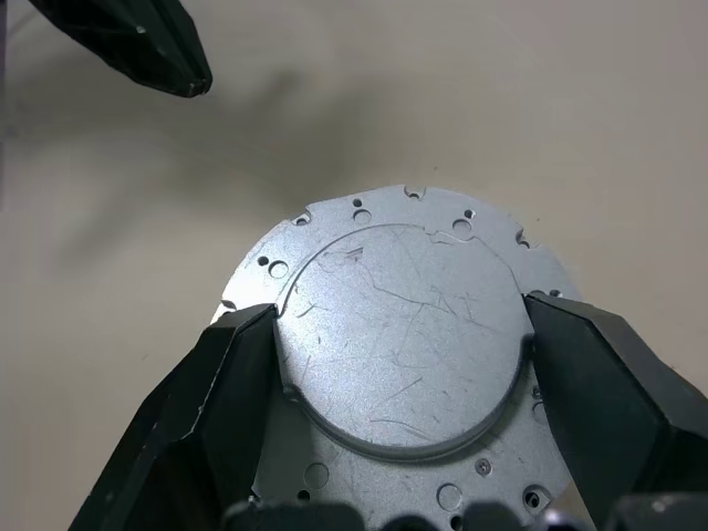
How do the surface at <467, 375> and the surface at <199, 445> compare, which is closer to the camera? the surface at <199, 445>
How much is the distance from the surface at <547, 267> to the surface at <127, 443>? 3.6 inches
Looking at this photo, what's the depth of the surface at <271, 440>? 3.5 inches
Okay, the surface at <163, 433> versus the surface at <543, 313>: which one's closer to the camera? the surface at <163, 433>
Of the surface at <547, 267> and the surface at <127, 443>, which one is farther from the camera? the surface at <547, 267>
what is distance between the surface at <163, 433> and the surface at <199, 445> 0.2 inches
